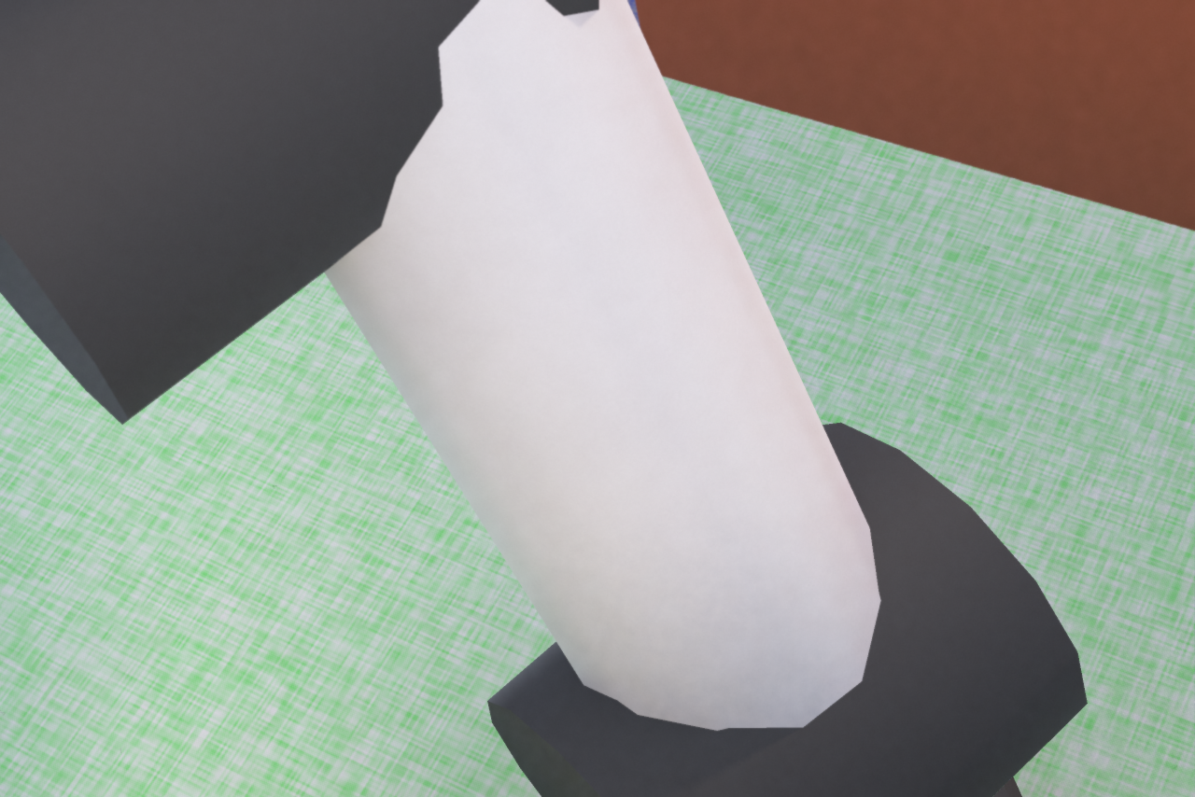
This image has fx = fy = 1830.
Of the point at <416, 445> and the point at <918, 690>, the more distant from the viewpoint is the point at <416, 445>.
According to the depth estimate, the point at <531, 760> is 41 centimeters from the camera.
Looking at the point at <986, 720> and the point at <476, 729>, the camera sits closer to the point at <986, 720>.
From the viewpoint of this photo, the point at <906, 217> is 64 centimeters away.
